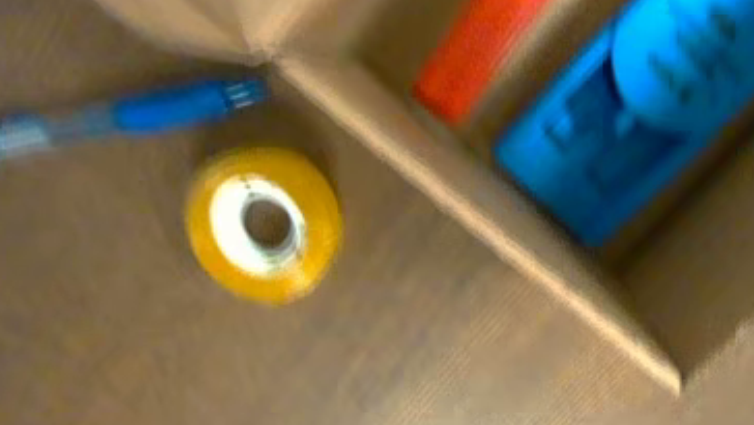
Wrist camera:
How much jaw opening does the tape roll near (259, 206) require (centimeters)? Around 5.9 centimeters, I'd say.
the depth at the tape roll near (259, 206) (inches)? 10.5 inches or so.
